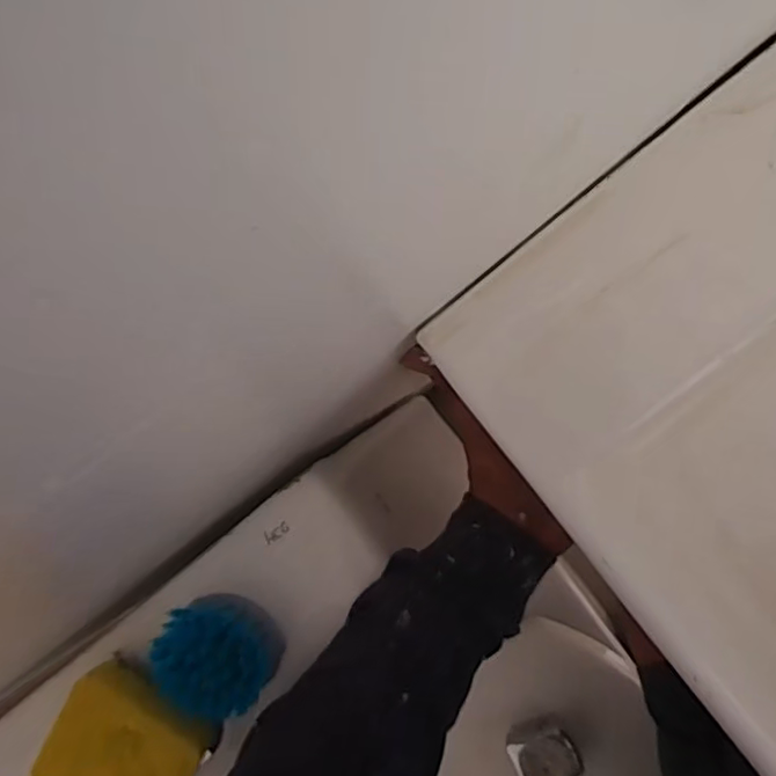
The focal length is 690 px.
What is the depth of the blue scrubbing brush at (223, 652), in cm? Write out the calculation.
Edges: (252, 601), (178, 712)
Actual size across the line of sight ≈ 7.4 cm
Size in the image = √((252 - 178)² + (712 - 601)²) = 133 px
Distance from the camera = focal length · actual size / size in the image = 690 · 7.4 / 133 = 38.4 cm
